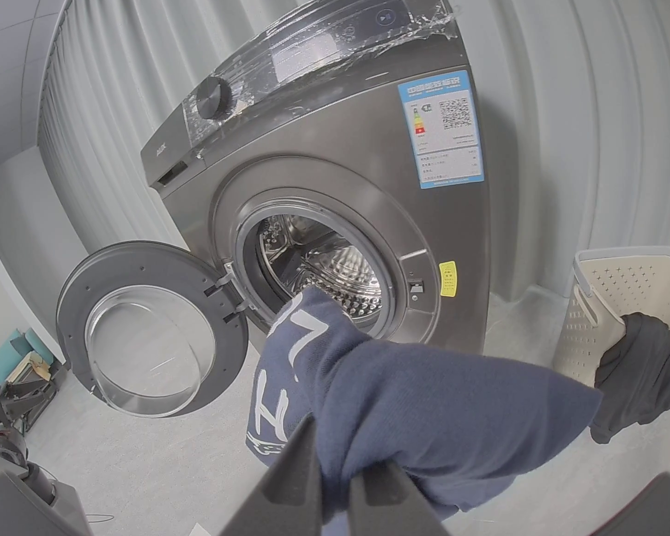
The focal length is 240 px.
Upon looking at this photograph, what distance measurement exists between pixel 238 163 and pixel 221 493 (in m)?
0.86

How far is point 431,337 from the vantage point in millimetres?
362

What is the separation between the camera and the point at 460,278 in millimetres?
287

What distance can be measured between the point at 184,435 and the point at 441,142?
114.9cm

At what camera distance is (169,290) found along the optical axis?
1.402 feet

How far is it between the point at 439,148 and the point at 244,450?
0.90 m

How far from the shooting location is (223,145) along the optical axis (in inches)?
12.34

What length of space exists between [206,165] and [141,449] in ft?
3.79

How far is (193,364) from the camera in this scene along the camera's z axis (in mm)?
471

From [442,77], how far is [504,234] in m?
0.71

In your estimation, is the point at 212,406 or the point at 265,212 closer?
the point at 265,212

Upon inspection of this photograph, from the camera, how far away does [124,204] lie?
56.88 inches

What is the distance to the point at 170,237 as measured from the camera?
1386 millimetres

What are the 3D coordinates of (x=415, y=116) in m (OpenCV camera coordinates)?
(0.080, -0.151, 0.210)

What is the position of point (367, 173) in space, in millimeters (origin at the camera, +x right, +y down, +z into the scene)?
(37, -109, 267)

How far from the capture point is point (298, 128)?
0.26 meters

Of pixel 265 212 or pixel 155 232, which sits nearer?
pixel 265 212

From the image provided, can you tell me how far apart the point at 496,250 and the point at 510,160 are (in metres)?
0.33

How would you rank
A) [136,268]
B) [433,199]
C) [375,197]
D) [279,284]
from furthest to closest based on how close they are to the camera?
[279,284] > [136,268] > [375,197] > [433,199]

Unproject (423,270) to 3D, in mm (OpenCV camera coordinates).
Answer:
(119, 2, 312)

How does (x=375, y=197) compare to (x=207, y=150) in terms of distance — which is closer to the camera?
(x=375, y=197)

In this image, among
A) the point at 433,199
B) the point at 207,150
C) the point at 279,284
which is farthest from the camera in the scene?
the point at 279,284

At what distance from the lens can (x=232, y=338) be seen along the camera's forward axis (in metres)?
0.52
